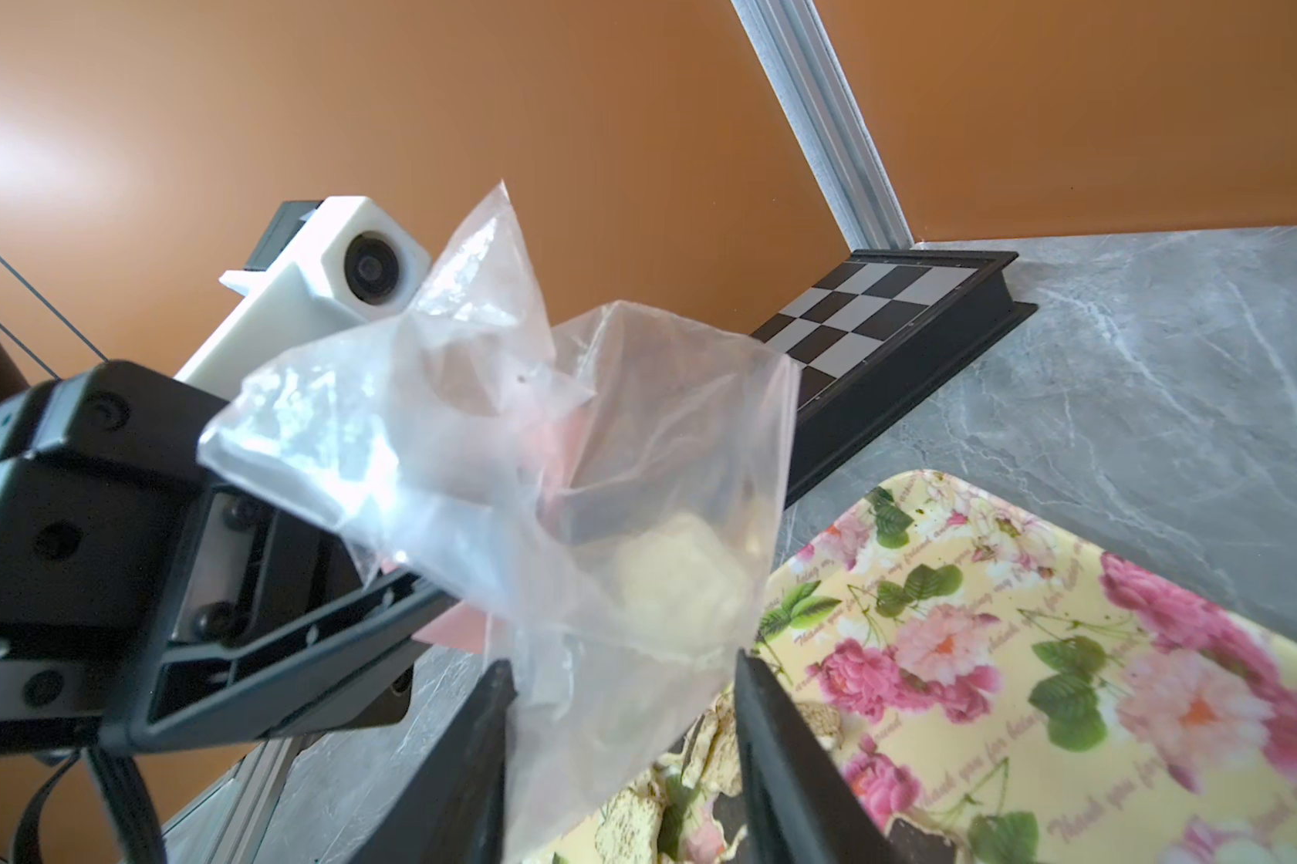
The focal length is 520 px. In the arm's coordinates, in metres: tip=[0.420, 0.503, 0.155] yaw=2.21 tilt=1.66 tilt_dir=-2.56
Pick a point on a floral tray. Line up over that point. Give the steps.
Floral tray: pixel (1072, 714)
Going straight down, the gripper lands at: (629, 685)
Error right in the image ≈ 0.079 m
Error up in the image ≈ 0.048 m, ignoring height (the point only appears below the landing spot because of the viewpoint)
Image right, in the arm's axes = (cos(yaw), sin(yaw)) = (cos(2.21), sin(2.21)) = (-0.597, 0.803)
Image up, in the arm's axes = (-sin(yaw), cos(yaw)) = (-0.803, -0.597)
Move = error right × image right + error up × image up = 0.079 × (-0.597, 0.803) + 0.048 × (-0.803, -0.597) = (-0.086, 0.035) m
Target = tip + move = (0.420, 0.503) + (-0.086, 0.035) = (0.334, 0.538) m
Length of the move = √((-0.086)² + 0.035²) = 0.093 m
Already lined up (within 0.02 m)? 0.093 ≥ 0.02, so no
